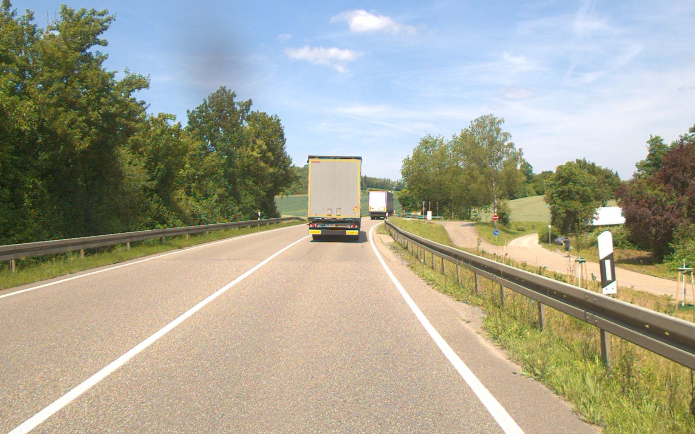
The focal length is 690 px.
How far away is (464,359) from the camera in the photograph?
7183 mm

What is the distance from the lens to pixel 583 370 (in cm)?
612

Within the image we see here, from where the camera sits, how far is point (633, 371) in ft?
18.1

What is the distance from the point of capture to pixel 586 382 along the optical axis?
5754 mm

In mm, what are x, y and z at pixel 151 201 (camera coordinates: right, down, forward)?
(-9945, -769, 34698)

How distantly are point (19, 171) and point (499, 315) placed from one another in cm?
1835

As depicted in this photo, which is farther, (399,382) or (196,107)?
(196,107)

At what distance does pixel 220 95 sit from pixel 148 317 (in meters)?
50.3

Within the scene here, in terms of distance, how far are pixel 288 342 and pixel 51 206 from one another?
1762 centimetres

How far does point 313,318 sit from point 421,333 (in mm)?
1780

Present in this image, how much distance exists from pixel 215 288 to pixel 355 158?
19366 millimetres

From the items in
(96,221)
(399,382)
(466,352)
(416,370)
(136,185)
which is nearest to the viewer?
(399,382)

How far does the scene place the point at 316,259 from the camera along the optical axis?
70.9 ft

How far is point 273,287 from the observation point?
13823 millimetres

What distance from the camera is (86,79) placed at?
24270 mm

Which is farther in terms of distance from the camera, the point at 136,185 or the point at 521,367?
the point at 136,185

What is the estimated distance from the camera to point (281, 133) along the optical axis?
68498 mm

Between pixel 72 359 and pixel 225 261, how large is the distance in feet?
43.9

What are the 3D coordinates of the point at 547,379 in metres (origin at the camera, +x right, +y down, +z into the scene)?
(1.81, 1.40, 6.24)

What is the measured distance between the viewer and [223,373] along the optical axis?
6592 mm

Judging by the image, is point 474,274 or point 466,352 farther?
point 474,274

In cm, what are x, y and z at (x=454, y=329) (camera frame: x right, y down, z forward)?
(142, 141, 909)

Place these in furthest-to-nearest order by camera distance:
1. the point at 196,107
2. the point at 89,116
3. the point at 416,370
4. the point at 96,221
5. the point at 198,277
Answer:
1. the point at 196,107
2. the point at 96,221
3. the point at 89,116
4. the point at 198,277
5. the point at 416,370
